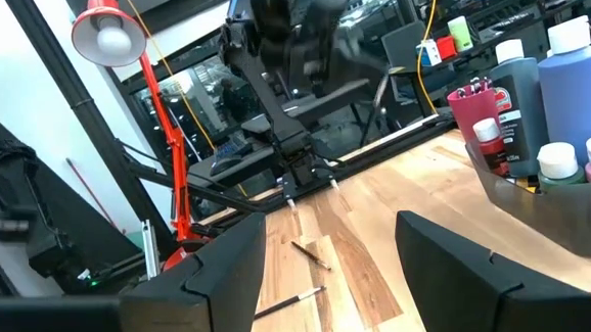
### The spot at pixel [410, 76] — depth?
2.45 metres

### Estimate the distance from the camera to the spot at pixel [201, 128].
3.61 metres

### Tell me the distance between the camera and the spot at pixel [167, 14].
3.52 metres

### What's the z-distance of the spot at pixel [183, 67] from the camera?
3.58 metres

